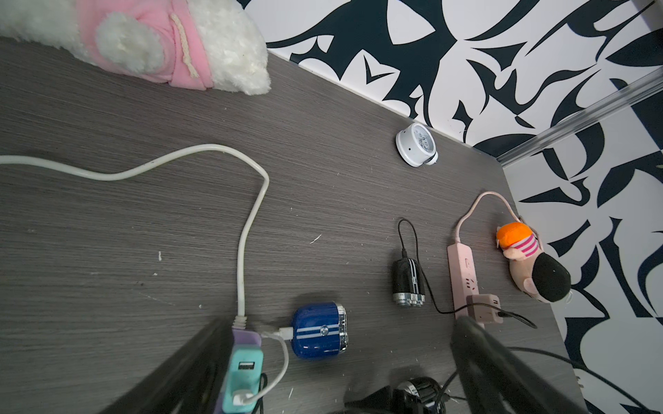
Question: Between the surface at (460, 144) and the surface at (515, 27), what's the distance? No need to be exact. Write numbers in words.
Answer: twenty-nine centimetres

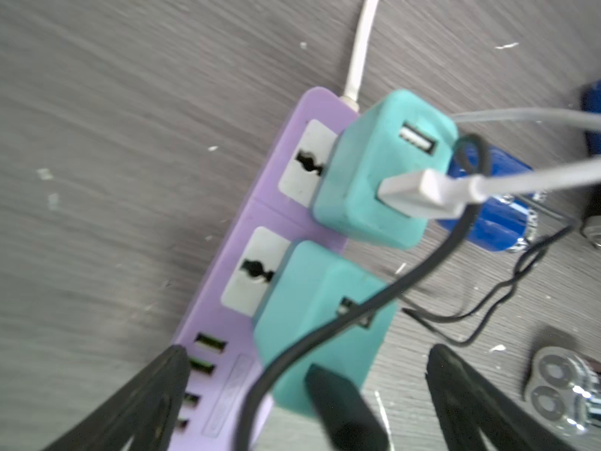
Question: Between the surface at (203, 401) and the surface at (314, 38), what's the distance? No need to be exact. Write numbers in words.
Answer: seventeen centimetres

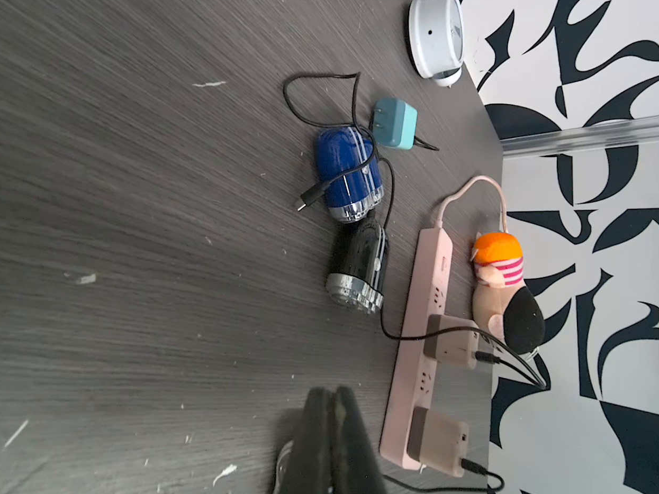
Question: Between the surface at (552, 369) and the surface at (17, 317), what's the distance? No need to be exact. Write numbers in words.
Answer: seventy-seven centimetres

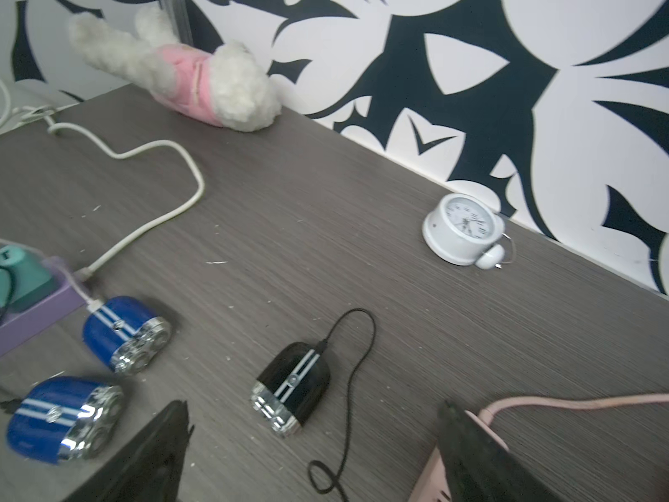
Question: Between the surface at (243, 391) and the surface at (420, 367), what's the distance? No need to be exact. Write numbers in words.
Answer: eighteen centimetres

